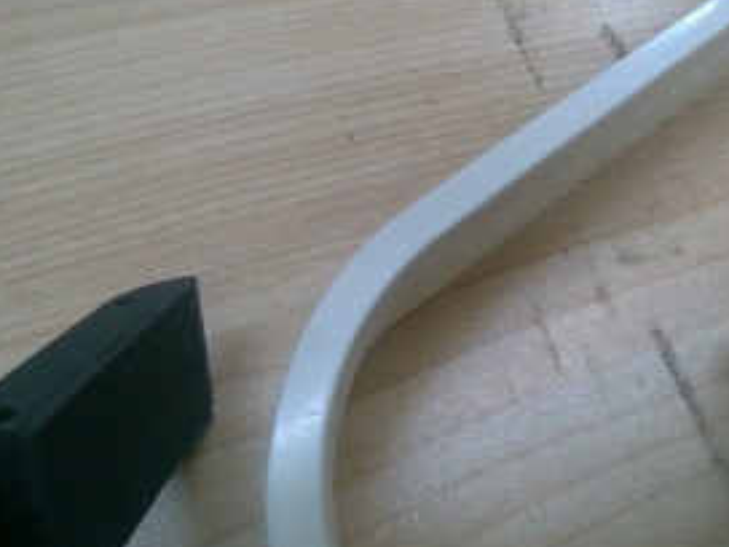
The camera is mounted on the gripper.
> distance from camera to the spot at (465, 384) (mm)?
97 millimetres
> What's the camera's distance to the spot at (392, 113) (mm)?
124 millimetres
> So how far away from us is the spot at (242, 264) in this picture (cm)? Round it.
11 centimetres
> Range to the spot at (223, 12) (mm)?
141 millimetres
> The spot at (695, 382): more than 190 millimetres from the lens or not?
no
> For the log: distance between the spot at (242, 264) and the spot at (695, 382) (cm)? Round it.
8 centimetres
